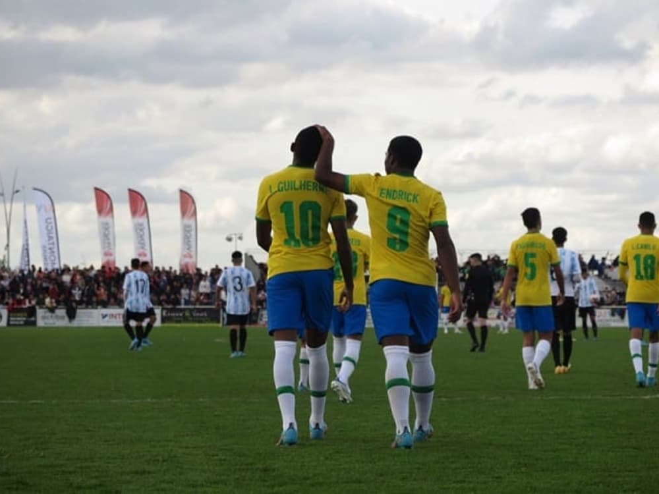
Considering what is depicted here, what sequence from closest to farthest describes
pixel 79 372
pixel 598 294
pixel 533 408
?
pixel 533 408, pixel 79 372, pixel 598 294

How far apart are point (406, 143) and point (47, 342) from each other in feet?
80.8

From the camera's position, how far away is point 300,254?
9.78m

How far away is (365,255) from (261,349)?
13.5 metres

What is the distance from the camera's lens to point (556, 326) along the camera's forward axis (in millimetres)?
18896

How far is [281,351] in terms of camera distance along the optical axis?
991 cm

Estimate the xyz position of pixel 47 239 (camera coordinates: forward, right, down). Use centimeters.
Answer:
(5416, -1196, -32)

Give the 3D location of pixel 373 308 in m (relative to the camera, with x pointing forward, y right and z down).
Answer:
(9.53, 0.33, 0.46)

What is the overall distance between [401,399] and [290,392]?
900mm

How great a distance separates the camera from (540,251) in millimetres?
15535

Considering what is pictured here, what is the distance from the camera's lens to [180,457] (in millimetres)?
9227

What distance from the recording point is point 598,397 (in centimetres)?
1432

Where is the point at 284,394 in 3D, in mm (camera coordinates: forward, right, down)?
(9776, -346, 1136)

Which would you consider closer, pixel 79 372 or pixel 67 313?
pixel 79 372

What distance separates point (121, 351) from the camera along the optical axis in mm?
27504

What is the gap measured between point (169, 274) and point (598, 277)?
710 inches

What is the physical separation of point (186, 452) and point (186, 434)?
1.24 metres

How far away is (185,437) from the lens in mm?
10502

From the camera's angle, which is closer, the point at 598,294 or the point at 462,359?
the point at 462,359

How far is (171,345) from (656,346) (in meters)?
16.3

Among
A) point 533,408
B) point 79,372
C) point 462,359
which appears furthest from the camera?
point 462,359

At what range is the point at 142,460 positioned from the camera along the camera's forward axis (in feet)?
29.8

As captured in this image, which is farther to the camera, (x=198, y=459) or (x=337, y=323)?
(x=337, y=323)
